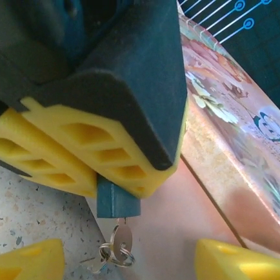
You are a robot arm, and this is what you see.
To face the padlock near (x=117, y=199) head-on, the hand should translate 0.4 cm to the left and 2.2 cm up.
